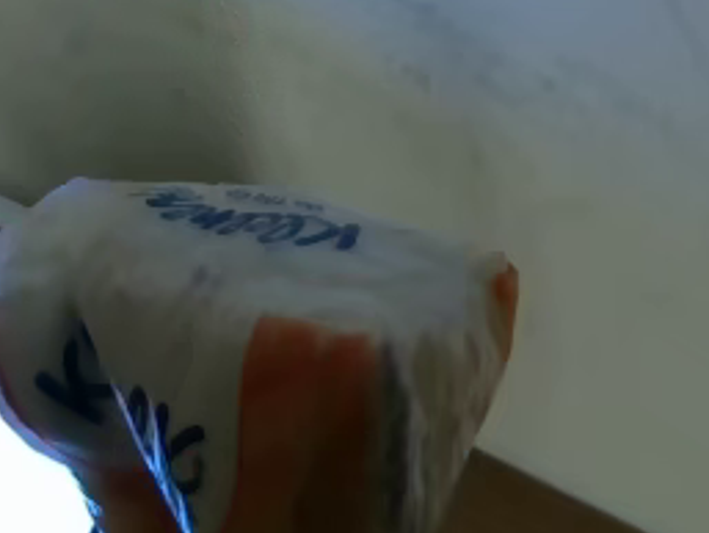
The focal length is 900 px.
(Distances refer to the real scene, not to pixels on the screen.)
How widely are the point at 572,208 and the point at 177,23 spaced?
107mm

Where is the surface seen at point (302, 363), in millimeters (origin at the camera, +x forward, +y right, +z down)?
(65, -4, 7)

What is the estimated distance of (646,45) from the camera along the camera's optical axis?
0.190 m

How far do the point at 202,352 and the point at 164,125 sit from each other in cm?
16.8

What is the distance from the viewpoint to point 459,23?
0.191 m

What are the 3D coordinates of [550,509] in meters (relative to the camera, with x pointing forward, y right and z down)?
(0.371, 0.079, 0.099)

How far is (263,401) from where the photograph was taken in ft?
0.218

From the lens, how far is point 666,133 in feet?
0.681

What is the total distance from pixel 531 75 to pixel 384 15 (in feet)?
0.115

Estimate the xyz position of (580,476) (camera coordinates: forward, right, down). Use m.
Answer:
(0.343, 0.084, 0.079)

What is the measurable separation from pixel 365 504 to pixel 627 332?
0.215 meters

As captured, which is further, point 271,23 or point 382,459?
point 271,23

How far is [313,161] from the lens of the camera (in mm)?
229

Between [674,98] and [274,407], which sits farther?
[674,98]

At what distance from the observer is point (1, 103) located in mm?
230

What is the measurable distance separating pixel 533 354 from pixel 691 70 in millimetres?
116

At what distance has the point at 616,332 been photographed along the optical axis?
0.881 feet

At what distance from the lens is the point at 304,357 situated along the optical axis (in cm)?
6.5

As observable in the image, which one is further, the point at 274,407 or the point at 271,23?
the point at 271,23

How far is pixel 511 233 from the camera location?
0.240 m

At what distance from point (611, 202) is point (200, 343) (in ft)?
0.573
